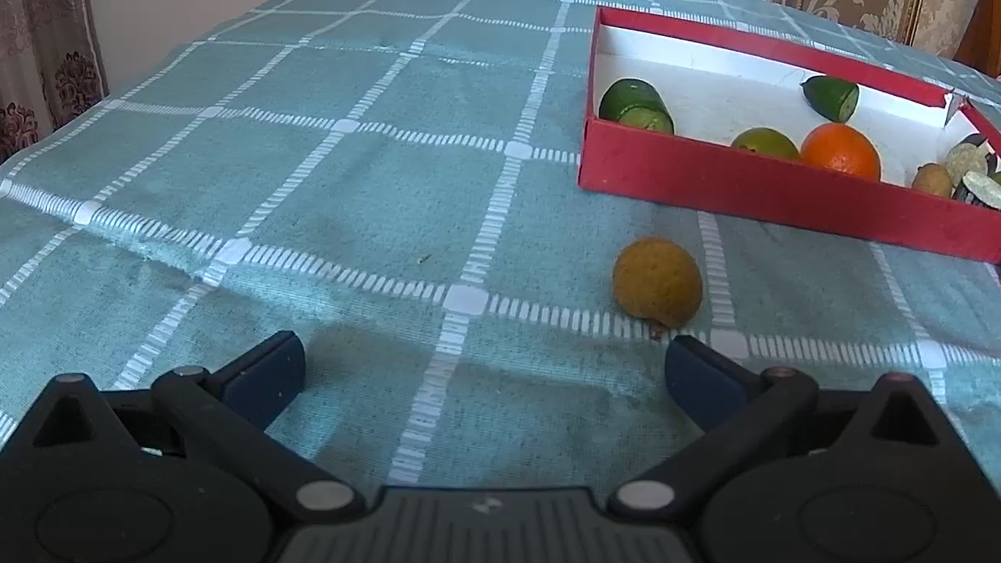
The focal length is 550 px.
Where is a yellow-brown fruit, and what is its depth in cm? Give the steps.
Pixel: (657, 283)
Edge pixels: (647, 318), (670, 241)
Apparent size = √((670 − 647)² + (318 − 241)²) = 80 px
Actual size ≈ 2.5 cm
Distance from the camera = focal length × actual size ÷ apparent size = 550 × 2.5 ÷ 80 = 17.2 cm
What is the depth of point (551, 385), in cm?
14.8
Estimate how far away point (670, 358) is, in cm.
13.1
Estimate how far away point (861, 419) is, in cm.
6.9
